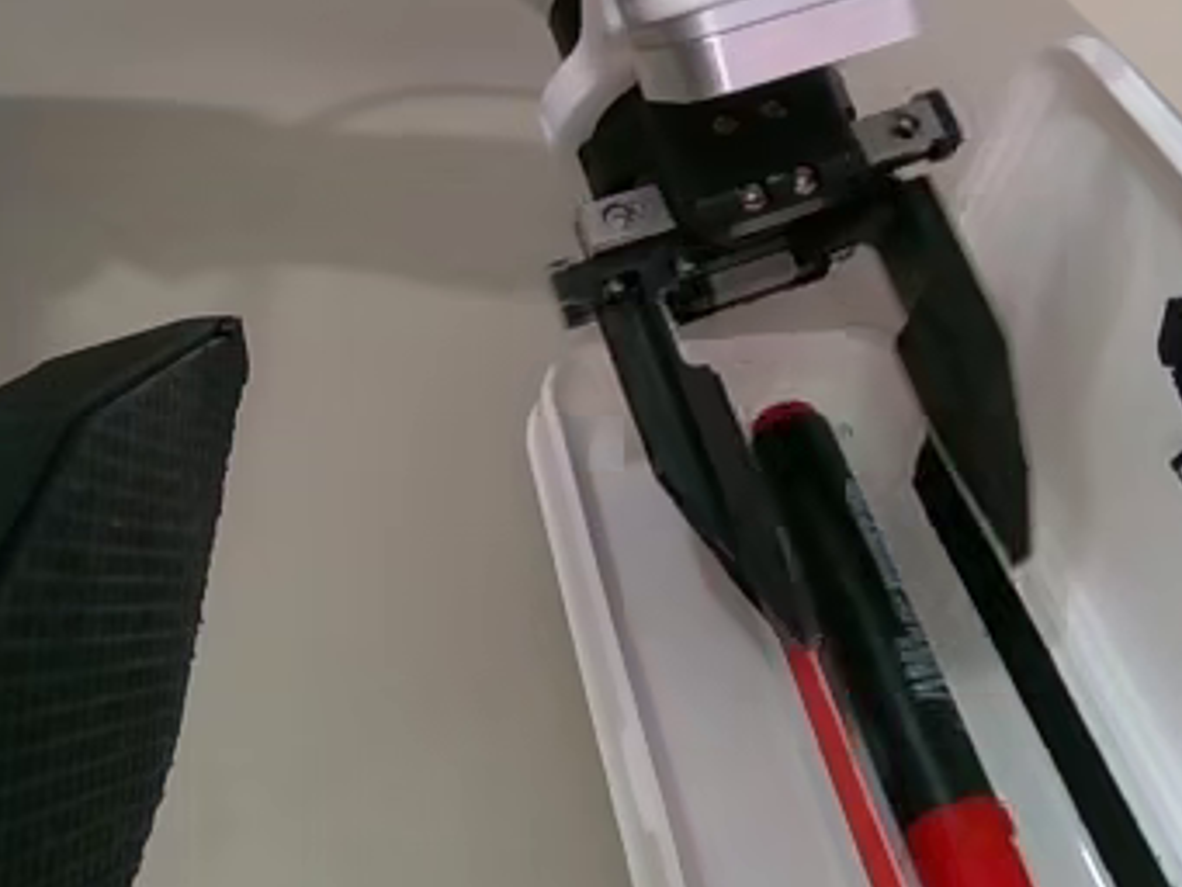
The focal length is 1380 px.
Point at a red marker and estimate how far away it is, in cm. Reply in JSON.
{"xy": [958, 829], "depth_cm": 24.2}
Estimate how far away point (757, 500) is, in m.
0.265
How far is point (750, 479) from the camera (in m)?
0.268
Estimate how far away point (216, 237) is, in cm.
34.2
